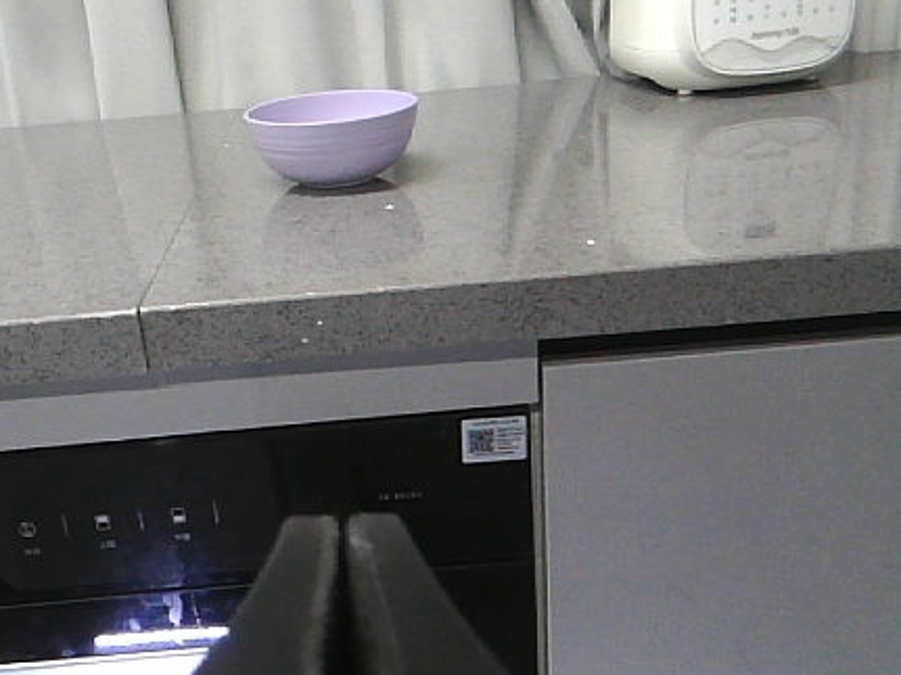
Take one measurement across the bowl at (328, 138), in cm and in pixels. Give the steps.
True size ≈ 11.6 cm
Edges: (253, 138), (410, 138)
Size in pixels = 410 - 253 = 157 px
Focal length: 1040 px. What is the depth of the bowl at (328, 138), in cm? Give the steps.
Distance = focal length * true size / size in pixels = 1040 * 11.6 / 157 = 76.8 cm
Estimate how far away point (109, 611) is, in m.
0.680
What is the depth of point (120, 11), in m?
1.132
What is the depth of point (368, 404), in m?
0.623
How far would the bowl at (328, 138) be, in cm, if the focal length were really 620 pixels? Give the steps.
Distance = focal length * true size / size in pixels = 620 * 11.6 / 157 = 45.8 cm
